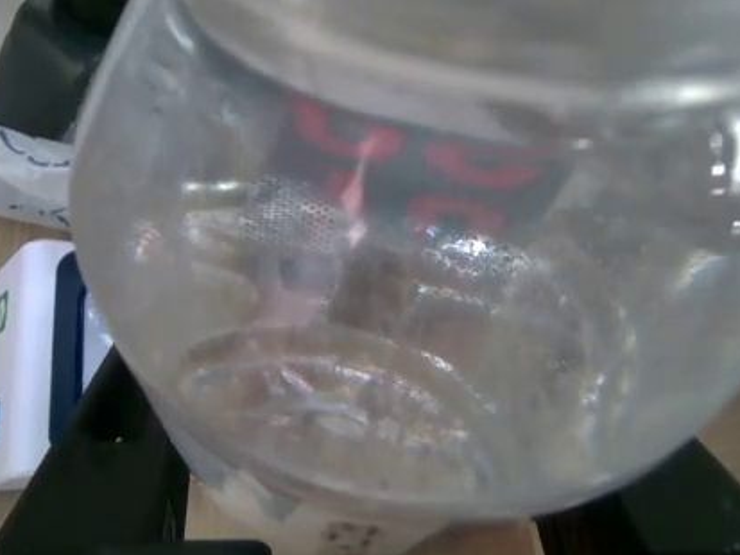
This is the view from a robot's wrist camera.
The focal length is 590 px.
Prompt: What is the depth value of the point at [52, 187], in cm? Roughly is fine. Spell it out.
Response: twenty-four centimetres

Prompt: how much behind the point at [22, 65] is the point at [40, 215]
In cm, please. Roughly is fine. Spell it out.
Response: four centimetres

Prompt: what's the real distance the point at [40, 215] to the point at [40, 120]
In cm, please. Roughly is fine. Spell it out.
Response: five centimetres

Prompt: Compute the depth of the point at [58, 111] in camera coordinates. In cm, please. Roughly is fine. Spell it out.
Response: twenty-six centimetres

